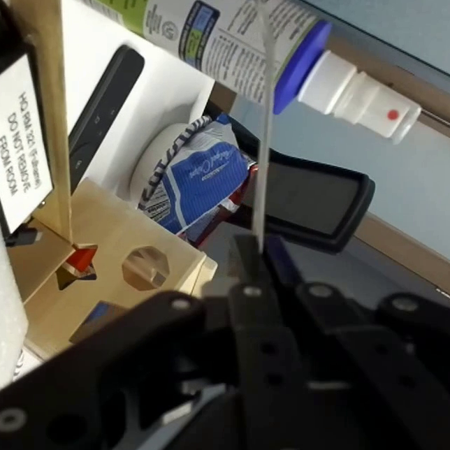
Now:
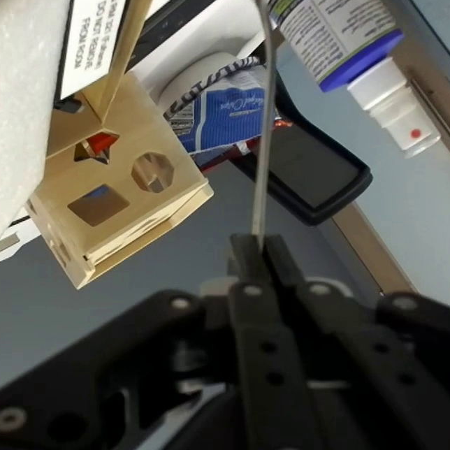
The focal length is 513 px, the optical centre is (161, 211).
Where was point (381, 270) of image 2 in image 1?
[427, 266]
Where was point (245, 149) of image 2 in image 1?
[232, 206]
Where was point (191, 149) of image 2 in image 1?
[177, 229]
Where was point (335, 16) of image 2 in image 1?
[250, 33]
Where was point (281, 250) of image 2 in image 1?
on the gripper
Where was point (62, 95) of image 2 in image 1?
[11, 228]
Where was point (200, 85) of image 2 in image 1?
[162, 163]
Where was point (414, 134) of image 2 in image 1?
[391, 116]
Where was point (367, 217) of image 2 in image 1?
[388, 222]
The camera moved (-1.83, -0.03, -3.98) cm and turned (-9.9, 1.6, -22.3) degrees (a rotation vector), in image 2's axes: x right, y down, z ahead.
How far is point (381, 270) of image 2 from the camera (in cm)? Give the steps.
Same point in image 1: (427, 266)
Lens distortion: small
With the camera's turn undone = (427, 266) rotated by (9.9, -1.6, 22.3) degrees = (382, 270)
Shift in x = 382 - 381 = 1 px, too small to triangulate
Depth by eye ≈ 265.4 cm
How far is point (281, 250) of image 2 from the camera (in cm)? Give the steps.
Same point in image 1: it moves with the camera, so can't triangulate
Depth by eye ≈ 15.3 cm
